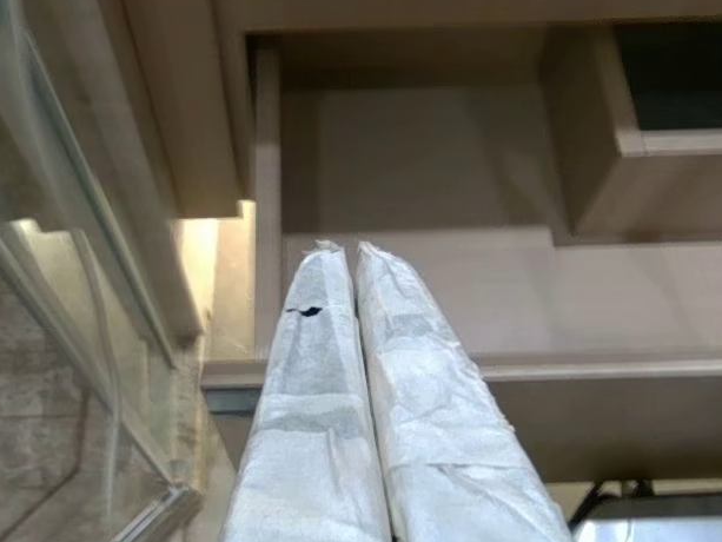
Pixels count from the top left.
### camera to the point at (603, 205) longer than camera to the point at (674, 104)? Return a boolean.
false

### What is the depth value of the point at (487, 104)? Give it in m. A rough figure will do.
0.73 m

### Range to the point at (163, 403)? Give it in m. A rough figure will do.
0.77 m

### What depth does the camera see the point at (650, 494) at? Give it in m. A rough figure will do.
0.59 m

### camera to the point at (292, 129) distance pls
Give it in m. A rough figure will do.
0.70 m

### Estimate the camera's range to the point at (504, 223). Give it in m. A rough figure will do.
0.68 m

